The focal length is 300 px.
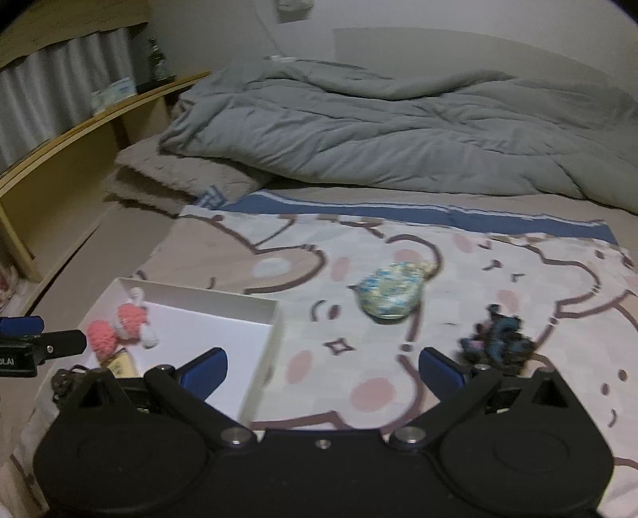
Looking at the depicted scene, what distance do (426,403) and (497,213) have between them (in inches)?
16.76

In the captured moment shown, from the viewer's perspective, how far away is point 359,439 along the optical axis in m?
0.06

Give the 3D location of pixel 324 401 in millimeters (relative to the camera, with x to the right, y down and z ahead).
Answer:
(-2, 132, 295)

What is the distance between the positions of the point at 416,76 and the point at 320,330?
967 mm

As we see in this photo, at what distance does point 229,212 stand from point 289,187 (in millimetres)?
208

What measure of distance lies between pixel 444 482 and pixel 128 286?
519 mm

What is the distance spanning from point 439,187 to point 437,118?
26.6cm

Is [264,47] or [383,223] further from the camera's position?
[264,47]

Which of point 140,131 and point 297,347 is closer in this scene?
point 297,347

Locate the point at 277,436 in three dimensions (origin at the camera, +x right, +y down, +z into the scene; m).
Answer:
(-0.010, 0.034, 0.056)

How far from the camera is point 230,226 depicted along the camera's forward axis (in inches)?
21.27

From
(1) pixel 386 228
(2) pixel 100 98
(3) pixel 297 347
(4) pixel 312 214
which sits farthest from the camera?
(2) pixel 100 98

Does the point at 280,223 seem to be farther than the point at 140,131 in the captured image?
No

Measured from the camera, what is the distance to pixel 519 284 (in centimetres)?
37.2

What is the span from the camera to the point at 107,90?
25.86 inches

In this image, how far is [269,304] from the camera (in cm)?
36.2

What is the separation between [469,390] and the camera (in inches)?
2.84

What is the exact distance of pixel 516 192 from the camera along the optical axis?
563 millimetres

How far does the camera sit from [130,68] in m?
0.84

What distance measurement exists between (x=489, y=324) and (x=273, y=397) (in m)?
0.26

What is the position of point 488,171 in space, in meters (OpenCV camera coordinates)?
(0.365, -0.236, 0.568)

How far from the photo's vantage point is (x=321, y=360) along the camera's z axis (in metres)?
0.33

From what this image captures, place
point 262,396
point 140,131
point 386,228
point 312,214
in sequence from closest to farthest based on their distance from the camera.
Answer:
point 262,396, point 386,228, point 312,214, point 140,131
